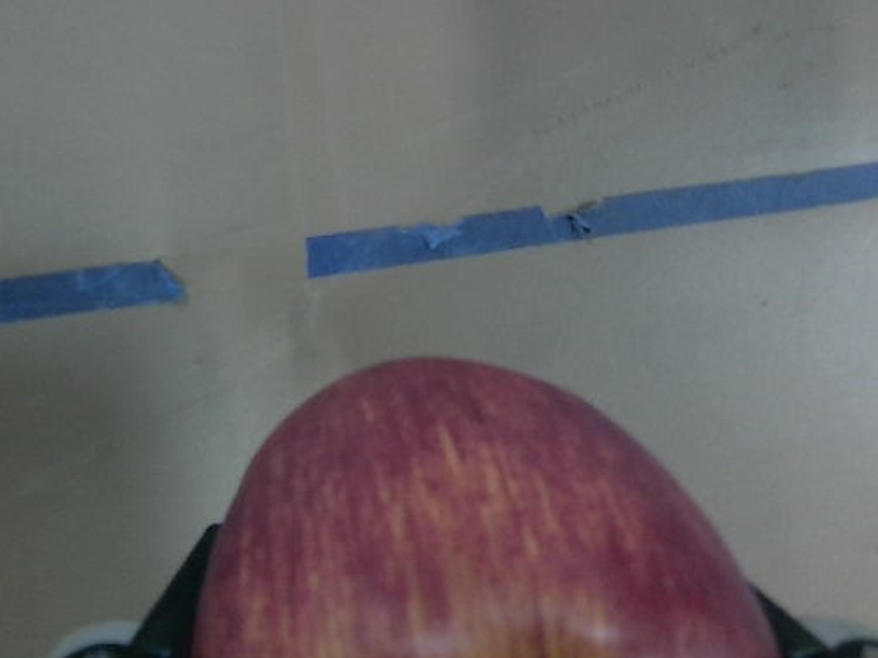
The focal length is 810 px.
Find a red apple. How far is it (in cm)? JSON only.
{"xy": [445, 514], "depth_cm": 11.5}
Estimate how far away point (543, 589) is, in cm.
10.3
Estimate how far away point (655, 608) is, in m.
0.106
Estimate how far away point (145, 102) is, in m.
0.179
